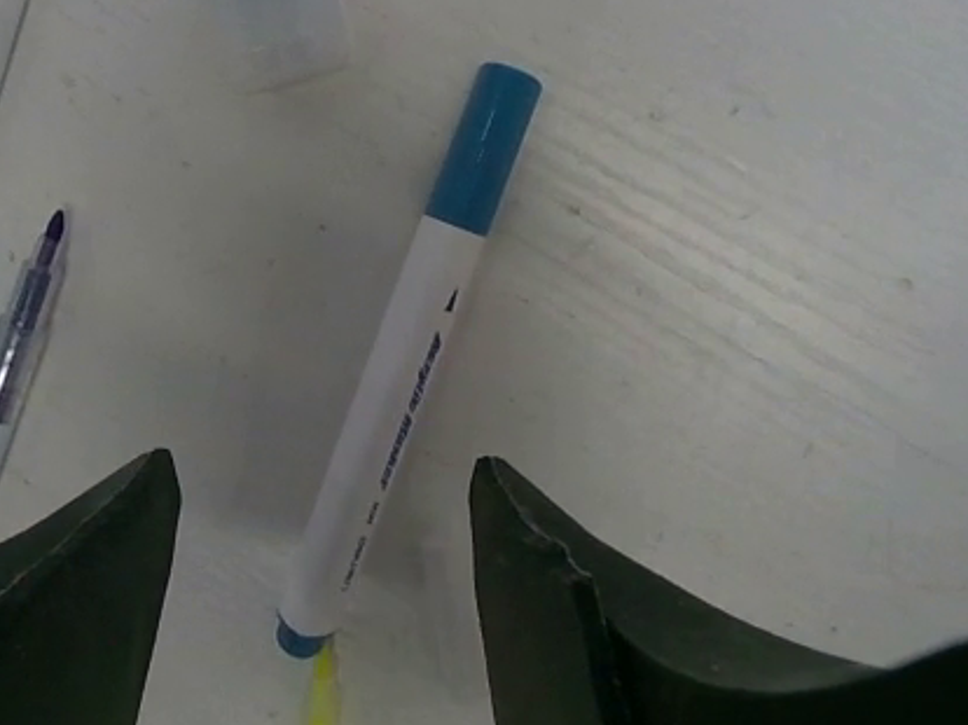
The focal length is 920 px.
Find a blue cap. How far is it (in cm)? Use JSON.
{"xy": [503, 97], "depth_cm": 16.7}
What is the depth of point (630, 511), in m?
0.184
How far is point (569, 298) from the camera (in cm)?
17.9
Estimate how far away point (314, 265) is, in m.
0.183
